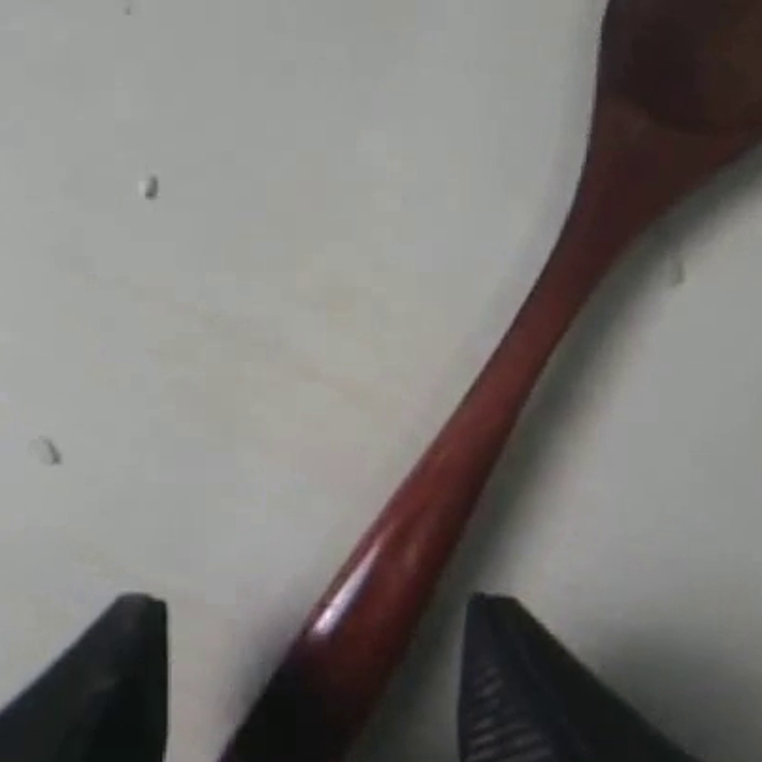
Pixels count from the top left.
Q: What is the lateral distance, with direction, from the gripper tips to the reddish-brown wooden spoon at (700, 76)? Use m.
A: Close to 0.060 meters right.
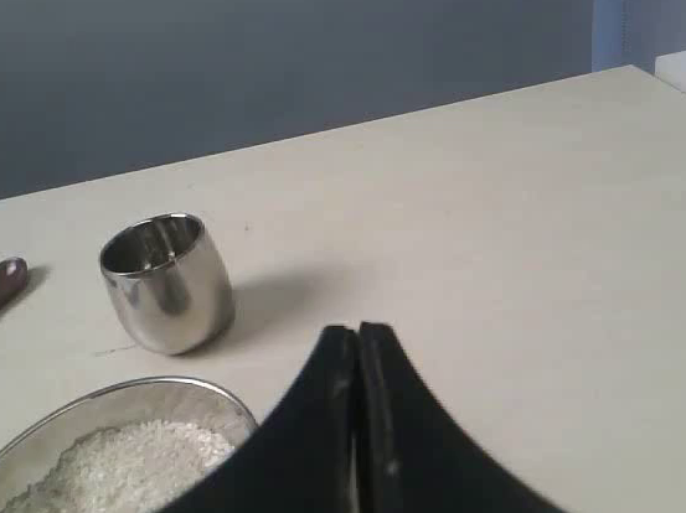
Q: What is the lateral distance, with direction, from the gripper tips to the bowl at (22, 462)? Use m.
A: Close to 0.154 meters left.
